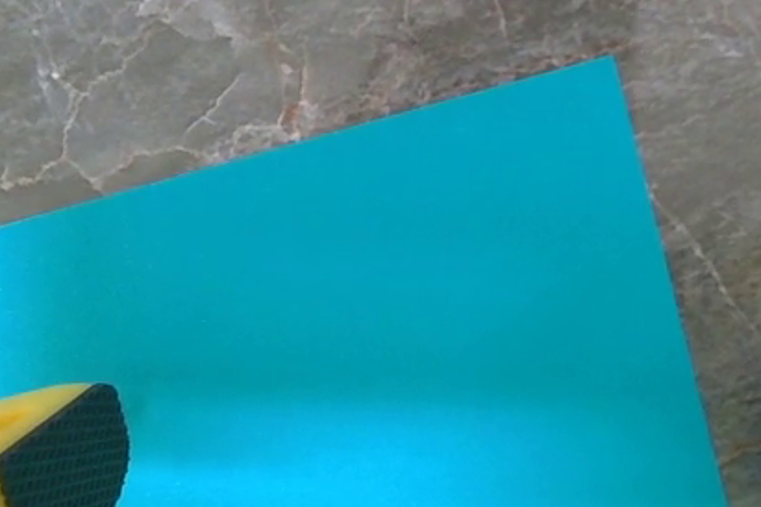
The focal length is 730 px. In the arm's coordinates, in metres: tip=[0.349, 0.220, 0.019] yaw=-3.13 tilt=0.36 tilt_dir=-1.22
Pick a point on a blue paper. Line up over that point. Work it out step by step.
Blue paper: pixel (391, 345)
Going straight down, the gripper lands at: (452, 409)
Error right in the image ≈ -0.009 m
Error up in the image ≈ 0.009 m
Image right, in the arm's axes = (cos(yaw), sin(yaw)) = (cos(-3.13), sin(-3.13)) = (-1.000, -0.012)
Image up, in the arm's axes = (-sin(yaw), cos(yaw)) = (0.012, -1.000)
Move = error right × image right + error up × image up = -0.009 × (-1.000, -0.012) + 0.009 × (0.012, -1.000) = (0.009, -0.009) m
Goal = tip + move = (0.349, 0.220) + (0.009, -0.009) = (0.358, 0.211) m
Length of the move = √(0.009² + (-0.009)²) = 0.013 m
Lined up before the move (within 0.02 m)? 0.013 < 0.02, so yes
